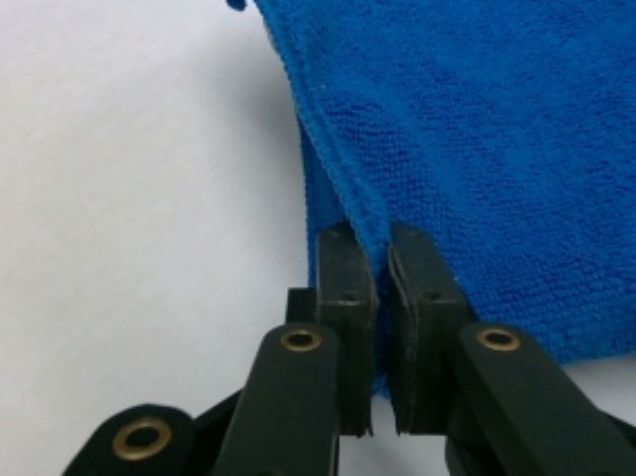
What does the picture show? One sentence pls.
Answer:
A black robotic gripper pinching the edge of a blue cloth over a white surface.
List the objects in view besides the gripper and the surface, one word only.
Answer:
Cloth
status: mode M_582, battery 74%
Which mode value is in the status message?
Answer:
The mode is M_582.
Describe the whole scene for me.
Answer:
A black two-finger gripper is closed around the edge of a blue terry-textured cloth. The cloth fills the upper right of the view and rests over a plain white surface. Brass-colored rings are visible on the gripper's linkages.
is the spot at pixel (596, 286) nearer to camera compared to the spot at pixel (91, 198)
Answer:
Yes.
